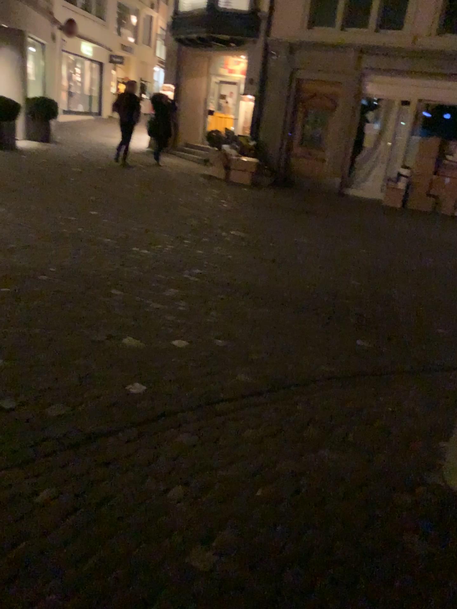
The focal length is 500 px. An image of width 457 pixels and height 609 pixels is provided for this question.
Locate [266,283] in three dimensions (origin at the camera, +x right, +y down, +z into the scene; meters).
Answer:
(0.36, -0.14, 4.70)

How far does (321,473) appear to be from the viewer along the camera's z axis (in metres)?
2.16

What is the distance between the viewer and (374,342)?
3709 millimetres

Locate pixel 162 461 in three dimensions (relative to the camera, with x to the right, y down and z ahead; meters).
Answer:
(-0.28, 0.69, 2.12)

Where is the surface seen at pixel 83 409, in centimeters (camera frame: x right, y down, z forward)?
(-69, 54, 241)

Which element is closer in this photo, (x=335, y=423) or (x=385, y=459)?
(x=385, y=459)

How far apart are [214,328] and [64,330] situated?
1.00m

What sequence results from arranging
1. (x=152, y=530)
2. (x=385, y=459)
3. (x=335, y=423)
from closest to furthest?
(x=152, y=530) → (x=385, y=459) → (x=335, y=423)

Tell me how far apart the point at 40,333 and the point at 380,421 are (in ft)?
6.71

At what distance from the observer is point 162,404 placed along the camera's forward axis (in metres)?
2.54

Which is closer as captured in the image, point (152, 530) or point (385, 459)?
point (152, 530)

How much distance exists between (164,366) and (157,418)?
0.52 meters

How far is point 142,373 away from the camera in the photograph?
9.18 ft

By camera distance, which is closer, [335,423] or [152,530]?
[152,530]

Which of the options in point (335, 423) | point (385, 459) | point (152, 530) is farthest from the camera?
point (335, 423)

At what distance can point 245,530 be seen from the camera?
1813 millimetres

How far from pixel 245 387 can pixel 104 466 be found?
0.99m

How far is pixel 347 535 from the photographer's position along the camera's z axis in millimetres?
1843

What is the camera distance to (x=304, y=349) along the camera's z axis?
3.42m

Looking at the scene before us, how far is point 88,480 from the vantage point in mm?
1954

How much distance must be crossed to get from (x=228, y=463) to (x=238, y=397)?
583 millimetres

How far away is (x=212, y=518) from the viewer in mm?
1838

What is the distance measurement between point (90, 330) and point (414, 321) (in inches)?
105
